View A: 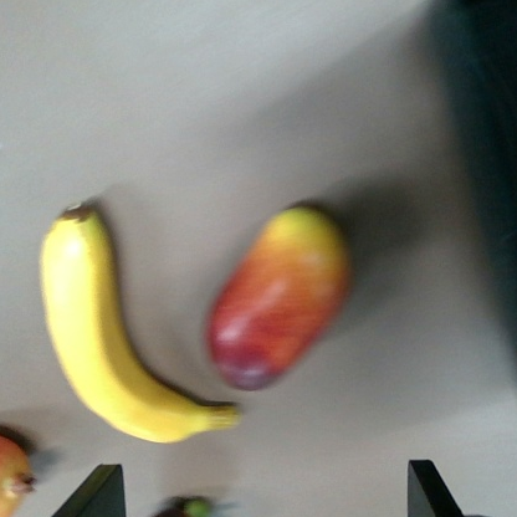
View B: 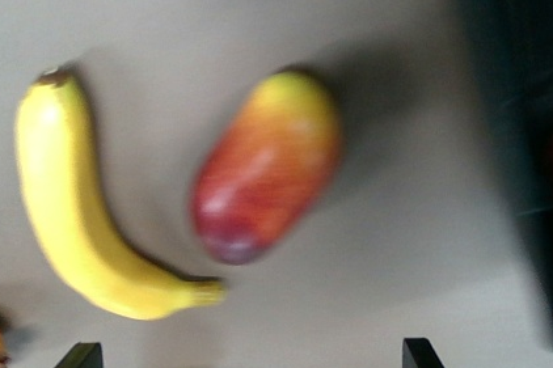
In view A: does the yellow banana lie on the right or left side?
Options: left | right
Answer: left
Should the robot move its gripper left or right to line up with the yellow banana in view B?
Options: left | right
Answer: left
